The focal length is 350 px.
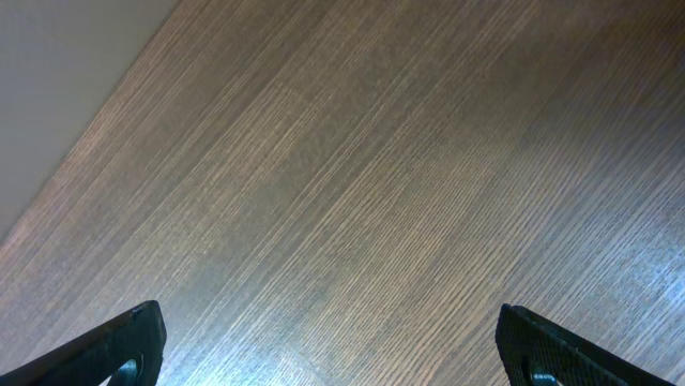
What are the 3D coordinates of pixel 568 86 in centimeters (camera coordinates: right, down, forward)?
(18.1, -8.3, 27.1)

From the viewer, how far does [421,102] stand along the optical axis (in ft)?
0.95

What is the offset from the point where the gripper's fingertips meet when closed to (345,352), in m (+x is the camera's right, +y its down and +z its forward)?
(0.005, 0.090, 0.175)

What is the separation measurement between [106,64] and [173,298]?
0.22m

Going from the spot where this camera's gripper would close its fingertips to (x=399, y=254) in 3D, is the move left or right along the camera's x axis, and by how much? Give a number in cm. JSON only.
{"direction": "right", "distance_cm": 4.8}

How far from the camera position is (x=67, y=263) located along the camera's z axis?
0.32 m

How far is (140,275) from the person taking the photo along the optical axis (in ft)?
1.02

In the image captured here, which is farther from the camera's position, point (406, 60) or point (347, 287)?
point (406, 60)

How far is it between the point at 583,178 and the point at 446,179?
0.328 feet

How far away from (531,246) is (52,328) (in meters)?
0.42

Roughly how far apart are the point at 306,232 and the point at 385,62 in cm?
16.0

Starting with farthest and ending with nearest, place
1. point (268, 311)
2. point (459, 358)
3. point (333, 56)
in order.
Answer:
point (333, 56), point (268, 311), point (459, 358)

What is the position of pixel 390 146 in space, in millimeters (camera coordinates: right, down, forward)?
(42, -38, 289)

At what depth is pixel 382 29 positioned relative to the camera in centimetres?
30.6

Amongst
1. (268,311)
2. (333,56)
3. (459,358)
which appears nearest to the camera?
(459,358)

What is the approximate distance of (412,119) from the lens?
0.948ft

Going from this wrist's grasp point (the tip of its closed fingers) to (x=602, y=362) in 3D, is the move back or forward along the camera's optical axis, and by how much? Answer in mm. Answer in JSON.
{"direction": "back", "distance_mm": 32}

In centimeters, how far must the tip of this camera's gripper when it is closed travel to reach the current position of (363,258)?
18.6

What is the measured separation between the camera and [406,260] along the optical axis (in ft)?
0.90

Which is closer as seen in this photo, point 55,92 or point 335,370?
point 335,370

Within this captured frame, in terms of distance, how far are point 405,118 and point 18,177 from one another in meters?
0.35

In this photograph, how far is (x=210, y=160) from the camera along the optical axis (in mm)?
315

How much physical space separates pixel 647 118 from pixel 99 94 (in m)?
0.47

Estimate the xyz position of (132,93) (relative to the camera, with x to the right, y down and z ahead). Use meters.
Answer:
(-0.204, -0.096, 0.339)

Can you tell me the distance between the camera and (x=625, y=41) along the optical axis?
26.9 cm

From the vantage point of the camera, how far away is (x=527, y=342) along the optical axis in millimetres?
82
